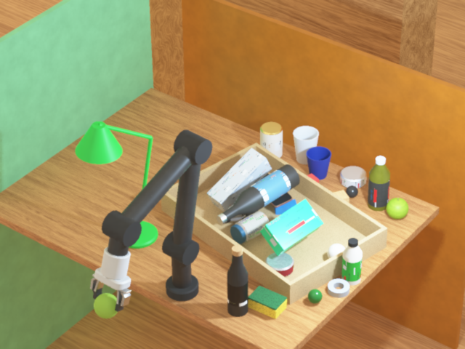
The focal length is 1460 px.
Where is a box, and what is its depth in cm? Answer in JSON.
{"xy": [239, 179], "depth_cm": 457.7}
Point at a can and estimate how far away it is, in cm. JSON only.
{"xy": [272, 137], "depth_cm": 477.3}
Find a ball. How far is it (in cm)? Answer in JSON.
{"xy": [314, 296], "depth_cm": 423.0}
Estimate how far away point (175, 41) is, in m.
6.152
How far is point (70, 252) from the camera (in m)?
4.459
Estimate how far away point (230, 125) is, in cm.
500.0
